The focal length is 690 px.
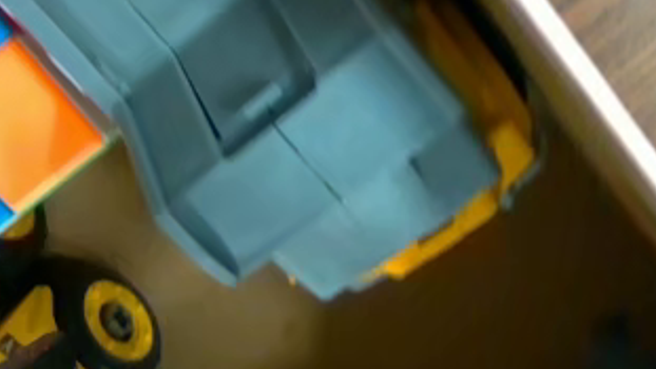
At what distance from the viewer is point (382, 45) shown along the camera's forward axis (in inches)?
3.42

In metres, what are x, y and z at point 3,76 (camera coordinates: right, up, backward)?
(-0.051, 0.017, -0.108)

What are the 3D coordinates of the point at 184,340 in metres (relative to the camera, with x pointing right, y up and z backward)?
(-0.038, -0.041, -0.189)

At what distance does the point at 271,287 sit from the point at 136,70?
0.10 metres

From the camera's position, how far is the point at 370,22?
8.6 cm

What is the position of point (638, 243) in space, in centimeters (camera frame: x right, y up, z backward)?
(7.7, -1.5, -17.1)

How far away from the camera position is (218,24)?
8.9cm

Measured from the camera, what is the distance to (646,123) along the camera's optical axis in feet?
0.54

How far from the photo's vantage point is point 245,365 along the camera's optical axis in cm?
19.2

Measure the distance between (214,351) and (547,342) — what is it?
0.291 ft

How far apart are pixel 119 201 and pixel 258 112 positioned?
9.4 centimetres

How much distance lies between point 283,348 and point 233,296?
0.02 metres

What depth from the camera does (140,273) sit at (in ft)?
0.59

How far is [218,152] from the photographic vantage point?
0.09m

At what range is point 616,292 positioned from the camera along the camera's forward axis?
17.5cm

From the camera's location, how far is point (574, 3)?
15.5 centimetres

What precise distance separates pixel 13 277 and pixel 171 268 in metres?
0.04
